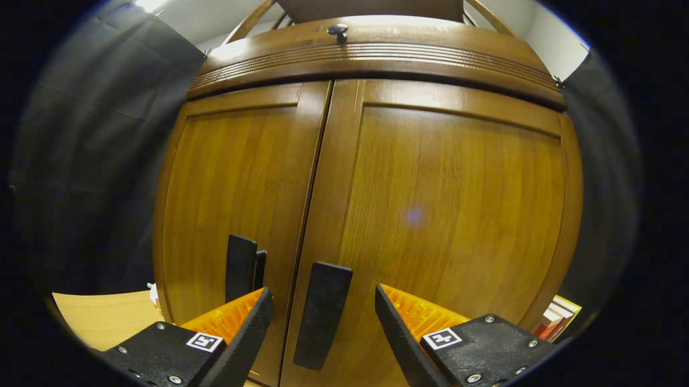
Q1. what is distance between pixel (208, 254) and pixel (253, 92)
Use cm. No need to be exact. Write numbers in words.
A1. Twenty-five centimetres.

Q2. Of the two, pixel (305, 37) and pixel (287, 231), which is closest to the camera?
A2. Pixel (287, 231).

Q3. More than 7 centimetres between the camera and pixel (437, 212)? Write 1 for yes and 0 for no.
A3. 1

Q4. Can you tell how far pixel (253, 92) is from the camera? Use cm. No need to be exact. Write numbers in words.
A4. Twenty-three centimetres.

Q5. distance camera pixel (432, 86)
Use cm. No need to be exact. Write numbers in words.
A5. Eighteen centimetres.

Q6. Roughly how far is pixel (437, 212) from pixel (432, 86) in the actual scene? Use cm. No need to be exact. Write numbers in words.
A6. Fourteen centimetres.

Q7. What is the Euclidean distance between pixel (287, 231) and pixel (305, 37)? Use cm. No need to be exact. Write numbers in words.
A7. Thirty-one centimetres.

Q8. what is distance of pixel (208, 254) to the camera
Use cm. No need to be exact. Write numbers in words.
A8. Twenty-two centimetres.

